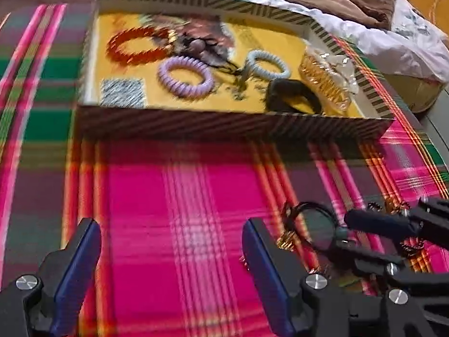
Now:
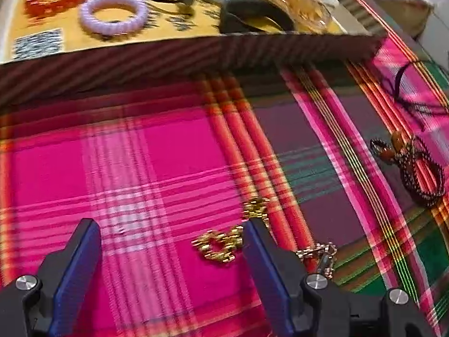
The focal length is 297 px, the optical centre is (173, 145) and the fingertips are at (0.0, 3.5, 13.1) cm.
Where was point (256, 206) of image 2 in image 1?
[284, 240]
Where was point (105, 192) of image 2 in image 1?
[180, 216]
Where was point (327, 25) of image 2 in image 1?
[347, 107]
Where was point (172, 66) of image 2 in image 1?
[231, 130]
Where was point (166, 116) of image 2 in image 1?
[225, 168]
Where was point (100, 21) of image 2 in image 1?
[176, 81]
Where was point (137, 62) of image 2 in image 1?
[207, 125]
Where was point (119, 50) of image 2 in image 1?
[196, 114]
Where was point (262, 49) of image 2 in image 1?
[297, 127]
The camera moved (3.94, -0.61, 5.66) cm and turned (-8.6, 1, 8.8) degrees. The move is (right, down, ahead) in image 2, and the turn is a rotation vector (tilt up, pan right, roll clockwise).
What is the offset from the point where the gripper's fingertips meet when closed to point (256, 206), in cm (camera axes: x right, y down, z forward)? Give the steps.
Same point in image 1: (284, 240)
Lens distortion: too large to triangulate
Estimated depth ≈ 14.4 cm
Right of the camera ≈ 4.2 cm
Down from the camera ≈ 3.1 cm
Offset = (right, down, depth) - fingertips = (4.2, 3.1, 14.4) - (0.0, 3.5, 13.1) = (4.2, -0.4, 1.3) cm
Between the fingers? maybe
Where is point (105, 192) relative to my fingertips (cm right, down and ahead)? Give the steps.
Same point in image 1: (180, 216)
Lens distortion: small
With the camera's turn undone = (180, 216) rotated by (8.6, -1, -8.8) degrees = (182, 169)
Disparity in x = 182 - 105 = 77 px
Pixels from centre = 182 - 173 = 9 px
Depth = (focal length × move right - pixels from centre × move ahead) / disparity = (297 × 3.94 - 9 × 5.66) / 77 = (1170.18 - 50.94) / 77 = 1119.24 / 77 = 14.5 cm
Right of the camera = (x - centre x) × depth / focal length = (105 - 173) × 14.5 / 297 = -3.3 cm
Down from the camera = (y - centre y) × depth / focal length = (192 - 145) × 14.5 / 297 = 2.3 cm
Offset = (right, down, depth) - fingertips = (-3.3, 2.3, 14.5) - (0.0, 3.5, 13.1) = (-3.3, -1.2, 1.4) cm
Between the fingers? no
